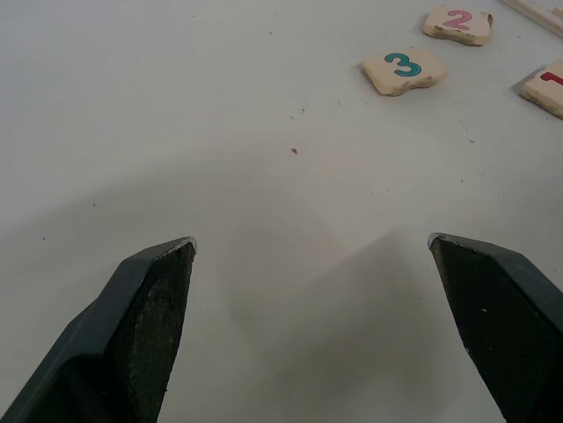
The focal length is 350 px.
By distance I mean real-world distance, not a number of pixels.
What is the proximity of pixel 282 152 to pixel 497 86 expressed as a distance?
114mm

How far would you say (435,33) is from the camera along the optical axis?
0.620ft

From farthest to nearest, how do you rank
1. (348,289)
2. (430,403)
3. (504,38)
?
1. (504,38)
2. (348,289)
3. (430,403)

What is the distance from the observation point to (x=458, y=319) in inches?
3.36

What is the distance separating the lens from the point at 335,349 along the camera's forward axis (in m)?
0.099

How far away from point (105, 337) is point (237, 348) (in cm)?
5.0

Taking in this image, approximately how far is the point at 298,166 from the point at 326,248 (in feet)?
0.122

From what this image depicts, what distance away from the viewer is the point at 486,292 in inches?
2.95

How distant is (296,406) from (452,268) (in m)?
0.054

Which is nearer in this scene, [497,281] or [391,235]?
[497,281]

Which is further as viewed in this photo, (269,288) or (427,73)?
(427,73)

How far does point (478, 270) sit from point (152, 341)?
72mm

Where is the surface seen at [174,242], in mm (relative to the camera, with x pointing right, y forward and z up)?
(-28, 92, -8)

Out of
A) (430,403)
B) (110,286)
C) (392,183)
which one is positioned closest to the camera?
(110,286)

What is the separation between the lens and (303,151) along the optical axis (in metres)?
0.142

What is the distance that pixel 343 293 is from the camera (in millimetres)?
108

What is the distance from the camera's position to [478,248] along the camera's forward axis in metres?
0.079

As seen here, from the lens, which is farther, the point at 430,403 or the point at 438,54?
the point at 438,54

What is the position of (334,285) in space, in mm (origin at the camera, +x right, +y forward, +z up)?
(17, 110, -23)

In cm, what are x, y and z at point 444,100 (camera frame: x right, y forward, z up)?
(7.6, 16.0, 5.1)

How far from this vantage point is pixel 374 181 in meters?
0.134

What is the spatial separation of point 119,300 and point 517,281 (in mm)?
75

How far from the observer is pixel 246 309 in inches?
4.13
